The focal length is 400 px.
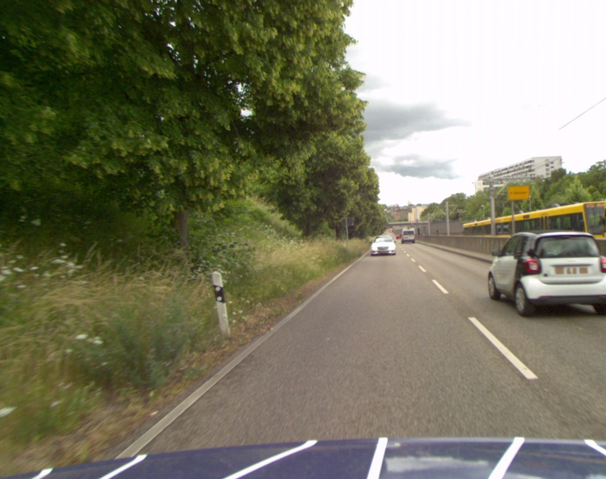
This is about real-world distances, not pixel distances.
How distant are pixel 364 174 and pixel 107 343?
18939mm

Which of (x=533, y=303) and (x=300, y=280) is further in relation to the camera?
(x=300, y=280)

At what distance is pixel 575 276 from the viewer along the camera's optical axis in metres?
5.02

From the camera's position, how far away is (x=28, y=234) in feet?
27.3

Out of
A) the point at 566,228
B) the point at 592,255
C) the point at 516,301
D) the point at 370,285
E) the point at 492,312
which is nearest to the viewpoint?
the point at 592,255

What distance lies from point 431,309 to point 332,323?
2.24 metres

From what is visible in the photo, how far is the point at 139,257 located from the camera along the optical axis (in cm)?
976

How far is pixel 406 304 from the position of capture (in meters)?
9.10

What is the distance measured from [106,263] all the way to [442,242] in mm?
39165

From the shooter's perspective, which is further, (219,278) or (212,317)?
(219,278)

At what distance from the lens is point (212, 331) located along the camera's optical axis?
21.5 ft

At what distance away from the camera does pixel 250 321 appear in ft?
26.3

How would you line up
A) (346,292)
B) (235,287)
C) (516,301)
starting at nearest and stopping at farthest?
(516,301) < (235,287) < (346,292)

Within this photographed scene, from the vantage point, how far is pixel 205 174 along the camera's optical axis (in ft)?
22.8

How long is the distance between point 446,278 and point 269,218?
14193 mm

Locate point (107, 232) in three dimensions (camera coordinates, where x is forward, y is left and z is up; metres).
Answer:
(10.95, 4.51, 0.18)

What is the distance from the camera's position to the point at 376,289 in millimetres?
11796

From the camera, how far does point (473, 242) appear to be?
26159mm

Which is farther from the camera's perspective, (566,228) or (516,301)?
(566,228)

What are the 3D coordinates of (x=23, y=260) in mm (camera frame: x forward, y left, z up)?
(7644, 4380, -340)

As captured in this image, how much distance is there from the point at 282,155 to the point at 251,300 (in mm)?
3328

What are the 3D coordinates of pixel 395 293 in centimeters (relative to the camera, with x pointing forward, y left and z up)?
(1094, -266, -151)

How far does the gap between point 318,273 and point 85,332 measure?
1094cm
